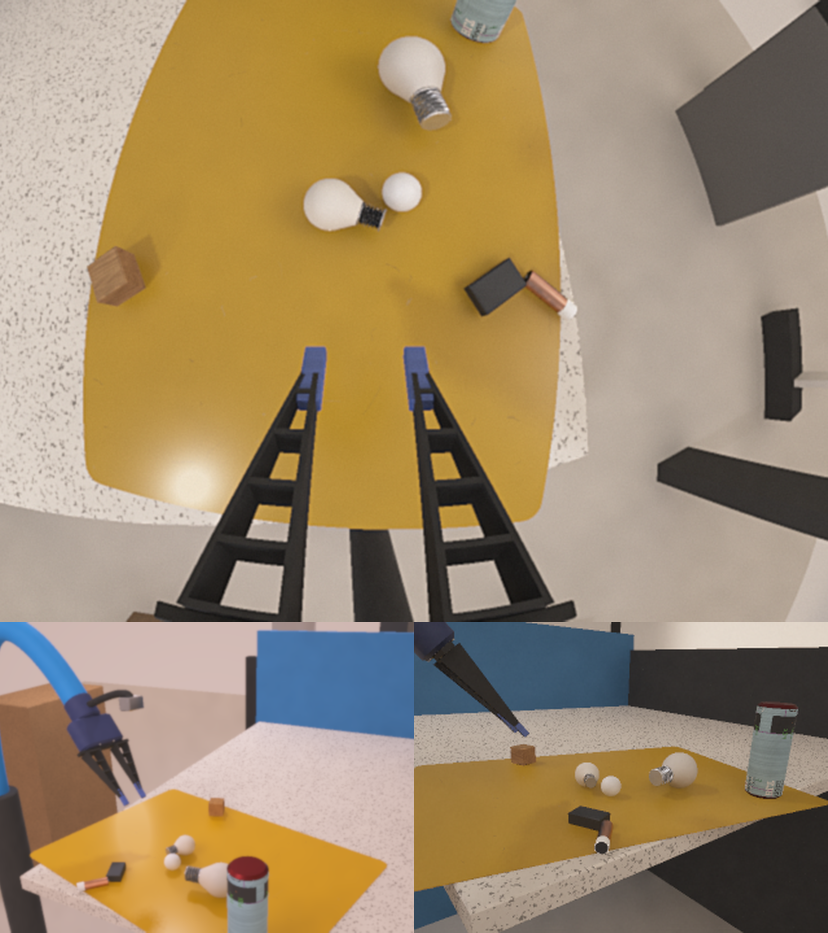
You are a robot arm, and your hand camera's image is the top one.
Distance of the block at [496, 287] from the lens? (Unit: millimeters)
267

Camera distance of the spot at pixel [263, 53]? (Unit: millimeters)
265

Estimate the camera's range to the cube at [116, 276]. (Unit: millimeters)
198

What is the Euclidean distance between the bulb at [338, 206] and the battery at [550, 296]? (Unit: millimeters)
171

